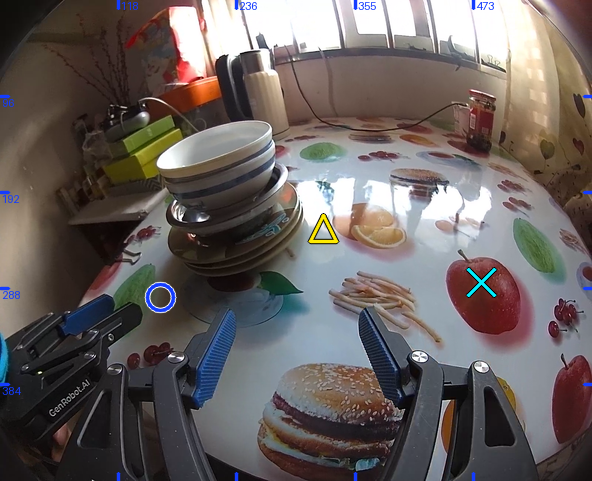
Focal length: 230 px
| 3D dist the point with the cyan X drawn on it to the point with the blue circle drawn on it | 30.9 cm. |
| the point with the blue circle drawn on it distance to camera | 20.5 cm. |
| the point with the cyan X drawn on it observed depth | 14.8 cm. |
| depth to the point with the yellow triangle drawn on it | 23.2 cm. |
